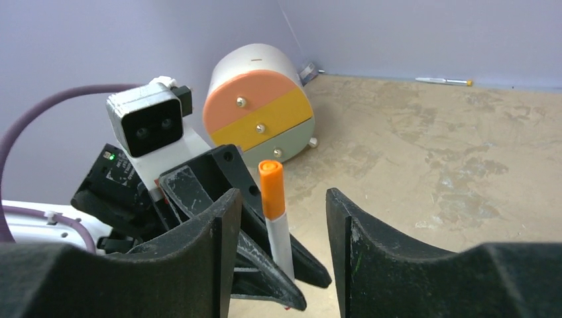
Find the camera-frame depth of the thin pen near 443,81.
64.3 cm

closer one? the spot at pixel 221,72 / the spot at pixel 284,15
the spot at pixel 221,72

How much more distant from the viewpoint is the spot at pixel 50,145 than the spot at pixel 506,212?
17.7 cm

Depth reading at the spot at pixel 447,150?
52.5 cm

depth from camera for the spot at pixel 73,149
61.8 cm

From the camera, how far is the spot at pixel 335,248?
11.7 cm

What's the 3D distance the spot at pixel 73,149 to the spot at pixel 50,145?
4.1 cm

